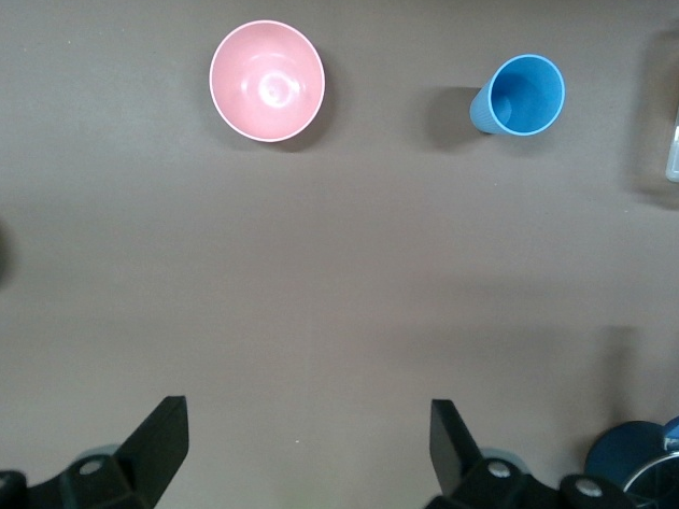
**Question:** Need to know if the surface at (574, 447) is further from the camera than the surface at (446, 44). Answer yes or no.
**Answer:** Yes.

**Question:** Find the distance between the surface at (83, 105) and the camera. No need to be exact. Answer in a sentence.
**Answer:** Measured from the camera, the surface at (83, 105) is 22 inches away.

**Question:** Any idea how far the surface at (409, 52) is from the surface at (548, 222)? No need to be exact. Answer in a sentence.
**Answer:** In the real scene, the surface at (409, 52) and the surface at (548, 222) are separated by 12 inches, point to point.

